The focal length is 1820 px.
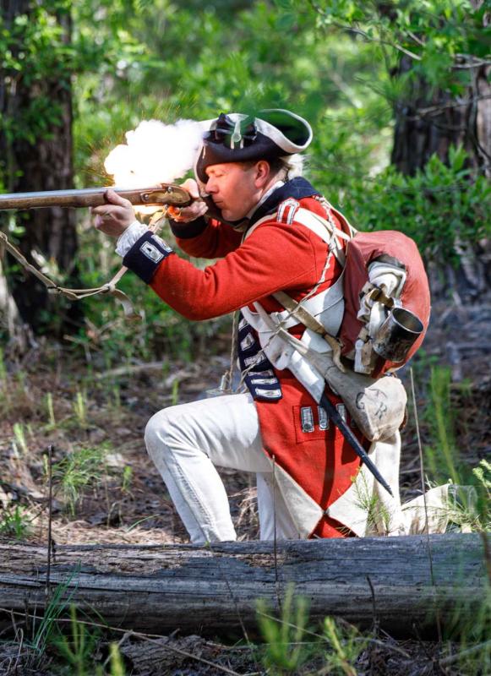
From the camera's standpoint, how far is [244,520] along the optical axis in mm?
9555

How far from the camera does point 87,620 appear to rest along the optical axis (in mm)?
6379

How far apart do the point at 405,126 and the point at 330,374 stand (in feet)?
22.5

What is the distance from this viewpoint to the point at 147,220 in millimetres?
11492

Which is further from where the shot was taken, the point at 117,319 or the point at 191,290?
the point at 117,319

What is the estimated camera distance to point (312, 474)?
754cm

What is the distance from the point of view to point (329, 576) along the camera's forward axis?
20.5ft

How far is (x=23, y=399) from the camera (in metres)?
12.7

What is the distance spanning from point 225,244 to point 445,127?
3533 millimetres

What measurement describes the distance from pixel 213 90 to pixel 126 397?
385cm

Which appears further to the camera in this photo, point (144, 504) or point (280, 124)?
point (144, 504)

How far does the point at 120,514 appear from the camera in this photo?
981 cm

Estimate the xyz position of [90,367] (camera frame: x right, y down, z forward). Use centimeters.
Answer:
(-121, 23, 1428)

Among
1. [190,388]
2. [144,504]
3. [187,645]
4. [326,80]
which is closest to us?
[326,80]

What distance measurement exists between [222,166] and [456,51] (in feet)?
9.27

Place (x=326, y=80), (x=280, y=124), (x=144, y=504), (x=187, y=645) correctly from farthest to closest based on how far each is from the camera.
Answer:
(x=144, y=504), (x=280, y=124), (x=187, y=645), (x=326, y=80)

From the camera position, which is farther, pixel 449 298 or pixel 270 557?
pixel 449 298

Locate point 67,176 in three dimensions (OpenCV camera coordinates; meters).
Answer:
(-1.49, -1.35, 15.23)

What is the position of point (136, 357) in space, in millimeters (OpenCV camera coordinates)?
(-922, 168, 15422)

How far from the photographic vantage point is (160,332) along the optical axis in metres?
15.8

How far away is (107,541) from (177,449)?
1.77 meters

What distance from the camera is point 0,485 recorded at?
977 centimetres

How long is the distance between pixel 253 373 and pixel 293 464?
20.7 inches
